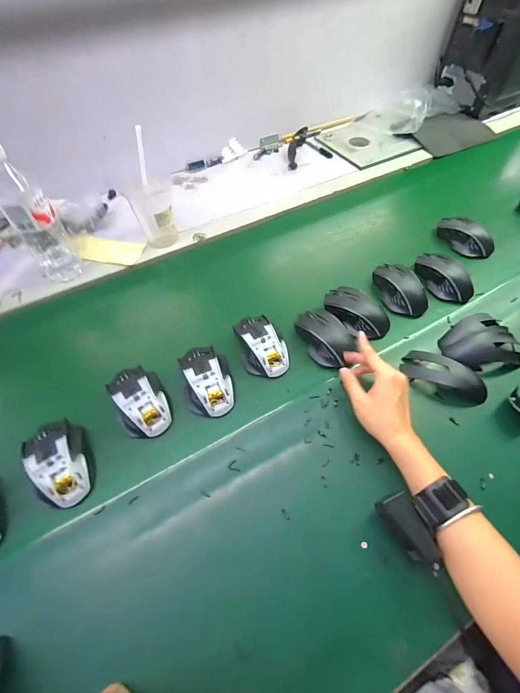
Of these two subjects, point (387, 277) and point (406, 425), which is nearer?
point (406, 425)

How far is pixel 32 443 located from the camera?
1.434ft

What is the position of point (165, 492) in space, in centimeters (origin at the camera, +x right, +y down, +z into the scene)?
(-12.3, 19.0, 42.3)

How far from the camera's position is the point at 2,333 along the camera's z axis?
0.648 m

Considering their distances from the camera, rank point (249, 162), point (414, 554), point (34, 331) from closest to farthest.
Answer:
1. point (414, 554)
2. point (34, 331)
3. point (249, 162)

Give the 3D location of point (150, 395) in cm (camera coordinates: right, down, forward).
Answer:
(-15.4, 6.9, 45.7)

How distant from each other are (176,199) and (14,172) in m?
0.354

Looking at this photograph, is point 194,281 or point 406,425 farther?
point 194,281

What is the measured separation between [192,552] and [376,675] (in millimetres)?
227

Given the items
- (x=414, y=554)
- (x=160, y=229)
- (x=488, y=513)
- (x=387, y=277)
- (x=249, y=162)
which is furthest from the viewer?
(x=249, y=162)

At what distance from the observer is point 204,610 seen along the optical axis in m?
0.384

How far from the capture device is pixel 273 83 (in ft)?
2.730

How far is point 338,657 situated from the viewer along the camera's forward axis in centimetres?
33.4

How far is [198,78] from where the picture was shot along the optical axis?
28.72 inches

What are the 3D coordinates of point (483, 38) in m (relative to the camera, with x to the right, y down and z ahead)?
(0.572, -0.789, 0.833)

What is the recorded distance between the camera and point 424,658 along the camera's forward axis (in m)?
0.323

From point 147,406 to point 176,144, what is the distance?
66.5cm

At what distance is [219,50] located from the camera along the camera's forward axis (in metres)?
0.723

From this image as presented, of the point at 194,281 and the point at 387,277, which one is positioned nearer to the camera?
the point at 387,277

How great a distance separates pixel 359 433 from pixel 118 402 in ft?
1.094

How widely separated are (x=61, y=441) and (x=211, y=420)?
0.652 ft

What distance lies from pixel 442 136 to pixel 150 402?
0.998 meters

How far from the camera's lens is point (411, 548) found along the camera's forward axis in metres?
0.342
